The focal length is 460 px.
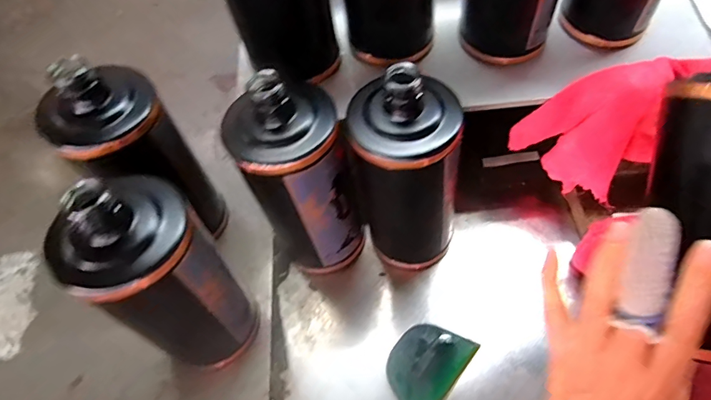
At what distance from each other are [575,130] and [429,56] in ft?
0.480

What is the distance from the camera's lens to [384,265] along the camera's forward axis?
437 millimetres

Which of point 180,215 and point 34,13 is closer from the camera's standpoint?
point 180,215

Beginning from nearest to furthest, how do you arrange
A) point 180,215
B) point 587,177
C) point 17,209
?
1. point 180,215
2. point 587,177
3. point 17,209

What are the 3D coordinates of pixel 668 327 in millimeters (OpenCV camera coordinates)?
(165, 67, 221)

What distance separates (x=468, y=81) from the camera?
0.413 meters

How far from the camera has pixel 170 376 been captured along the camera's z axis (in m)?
0.402

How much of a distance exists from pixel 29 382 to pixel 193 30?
419 millimetres

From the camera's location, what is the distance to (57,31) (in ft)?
2.096

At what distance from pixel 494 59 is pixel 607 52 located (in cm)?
10.9

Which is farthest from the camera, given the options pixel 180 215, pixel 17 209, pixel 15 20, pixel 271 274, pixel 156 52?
pixel 15 20

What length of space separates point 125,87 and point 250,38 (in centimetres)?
9.9

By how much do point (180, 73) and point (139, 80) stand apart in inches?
9.49

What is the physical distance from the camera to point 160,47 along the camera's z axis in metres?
0.600

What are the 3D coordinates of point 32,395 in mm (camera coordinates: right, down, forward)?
(-259, 160, 405)

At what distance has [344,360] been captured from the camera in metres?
0.390

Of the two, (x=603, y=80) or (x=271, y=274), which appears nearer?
(x=603, y=80)

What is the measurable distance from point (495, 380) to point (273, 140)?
0.259m

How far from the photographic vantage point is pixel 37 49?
624mm

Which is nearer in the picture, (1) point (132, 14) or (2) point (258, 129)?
(2) point (258, 129)

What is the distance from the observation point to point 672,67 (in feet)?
1.119

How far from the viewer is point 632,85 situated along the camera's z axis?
333 millimetres

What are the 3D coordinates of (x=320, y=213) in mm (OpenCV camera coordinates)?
(-24, 11, 357)
